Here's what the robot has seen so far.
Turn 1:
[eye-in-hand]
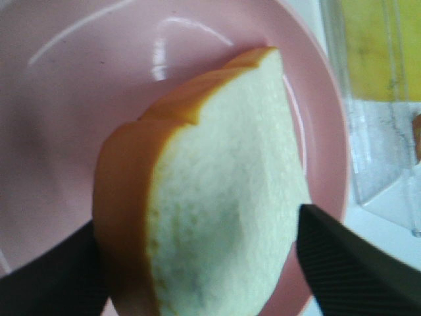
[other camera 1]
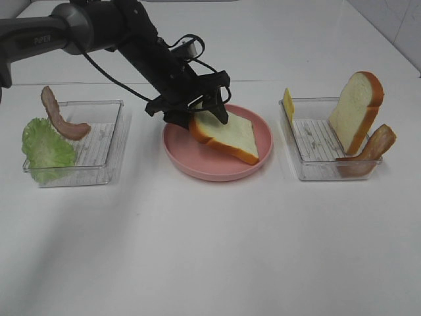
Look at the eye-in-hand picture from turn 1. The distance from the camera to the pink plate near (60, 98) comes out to 13.6 cm.
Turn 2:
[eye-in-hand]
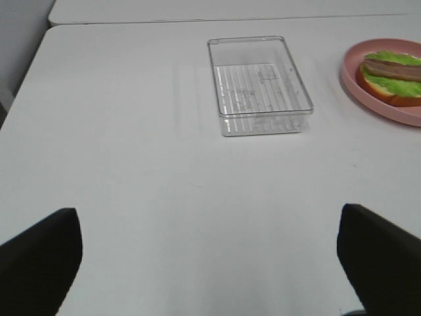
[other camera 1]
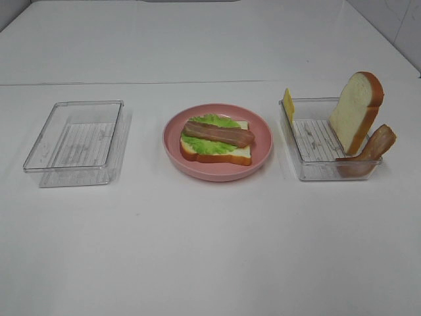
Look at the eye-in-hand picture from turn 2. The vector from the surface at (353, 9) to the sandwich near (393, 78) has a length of 28.0 cm.
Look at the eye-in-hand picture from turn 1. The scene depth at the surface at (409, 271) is 7.5 cm.
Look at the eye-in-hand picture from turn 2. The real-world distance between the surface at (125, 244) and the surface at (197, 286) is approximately 9.5 cm.
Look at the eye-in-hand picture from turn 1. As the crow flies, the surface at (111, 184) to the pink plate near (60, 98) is 7.5 cm.
